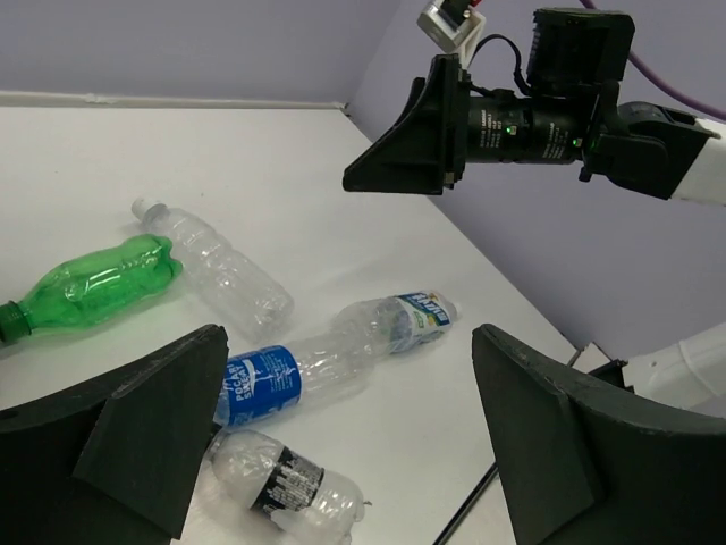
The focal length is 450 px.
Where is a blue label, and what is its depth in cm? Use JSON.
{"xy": [263, 383], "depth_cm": 39.5}
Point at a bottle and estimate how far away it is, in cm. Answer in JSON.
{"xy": [86, 290], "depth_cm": 39.1}
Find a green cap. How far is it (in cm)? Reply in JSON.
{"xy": [14, 324], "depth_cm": 35.4}
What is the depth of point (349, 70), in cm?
95.5
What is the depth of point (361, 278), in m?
0.641
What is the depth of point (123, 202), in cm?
52.8
